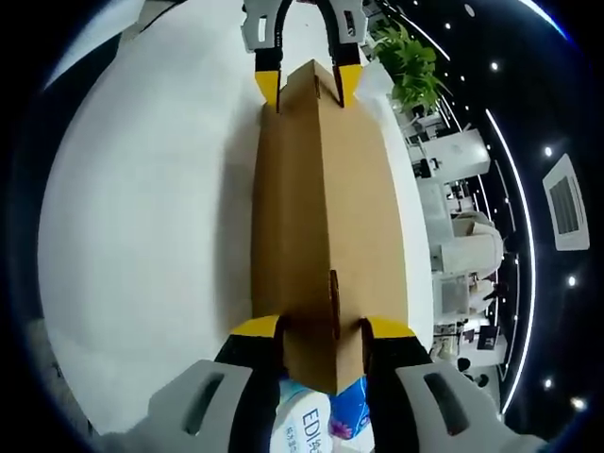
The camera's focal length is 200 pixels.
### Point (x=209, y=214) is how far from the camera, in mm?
149 mm

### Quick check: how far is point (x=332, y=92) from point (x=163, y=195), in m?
0.177 m

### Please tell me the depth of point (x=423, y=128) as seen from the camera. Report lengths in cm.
518.5 cm

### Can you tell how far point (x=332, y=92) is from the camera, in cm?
16.1 cm

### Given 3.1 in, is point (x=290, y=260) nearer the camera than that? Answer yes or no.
no

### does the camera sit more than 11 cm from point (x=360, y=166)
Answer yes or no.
yes

